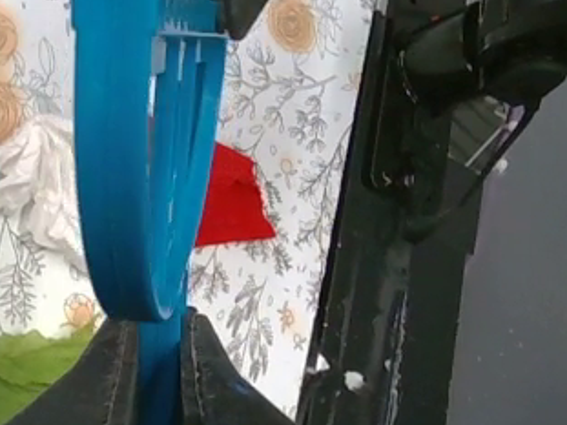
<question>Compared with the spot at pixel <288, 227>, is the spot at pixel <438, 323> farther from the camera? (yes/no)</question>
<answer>Yes.</answer>
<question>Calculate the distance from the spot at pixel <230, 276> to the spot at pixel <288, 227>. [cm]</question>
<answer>They're about 5.5 cm apart.</answer>
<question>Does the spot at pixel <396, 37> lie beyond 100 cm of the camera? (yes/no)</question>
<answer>No.</answer>
